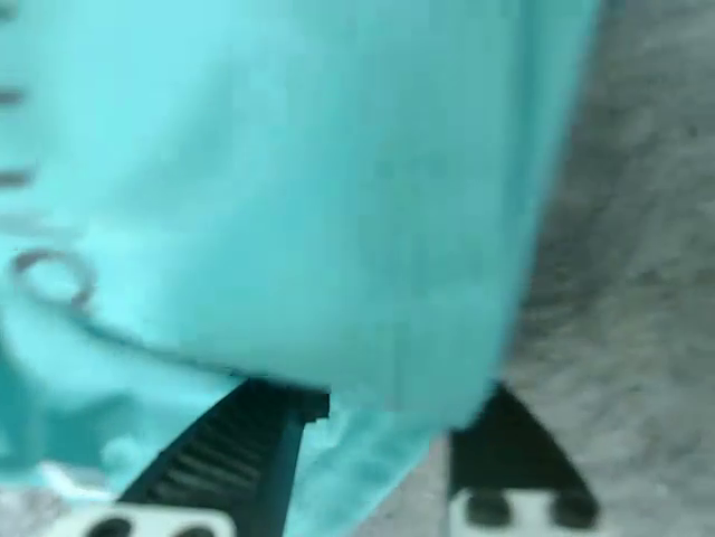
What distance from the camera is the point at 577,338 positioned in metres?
0.104

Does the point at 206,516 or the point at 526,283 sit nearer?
the point at 206,516

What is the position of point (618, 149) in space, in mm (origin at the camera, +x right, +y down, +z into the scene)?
(49, -22, 94)

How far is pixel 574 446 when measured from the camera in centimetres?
11.1

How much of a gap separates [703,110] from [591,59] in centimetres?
2.2

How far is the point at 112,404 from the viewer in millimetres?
116

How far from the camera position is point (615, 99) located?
3.63 inches

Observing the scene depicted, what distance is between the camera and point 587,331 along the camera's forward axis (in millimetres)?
104

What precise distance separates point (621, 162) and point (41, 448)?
0.131m

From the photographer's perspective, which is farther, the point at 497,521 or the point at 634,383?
the point at 634,383

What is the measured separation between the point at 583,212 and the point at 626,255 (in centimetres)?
1.2

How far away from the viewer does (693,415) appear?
106 millimetres

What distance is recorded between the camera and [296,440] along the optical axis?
0.353ft

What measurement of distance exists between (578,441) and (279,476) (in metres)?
0.065

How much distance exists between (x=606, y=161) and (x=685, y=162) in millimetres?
14

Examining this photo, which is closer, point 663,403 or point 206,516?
point 206,516

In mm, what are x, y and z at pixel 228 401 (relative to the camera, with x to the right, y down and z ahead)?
(-27, 27, 106)

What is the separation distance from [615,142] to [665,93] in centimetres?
1.2

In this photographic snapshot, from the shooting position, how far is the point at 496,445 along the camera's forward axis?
9.2 centimetres

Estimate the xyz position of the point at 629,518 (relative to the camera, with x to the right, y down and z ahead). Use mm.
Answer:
(62, 56, 115)

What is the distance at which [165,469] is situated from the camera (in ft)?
0.286
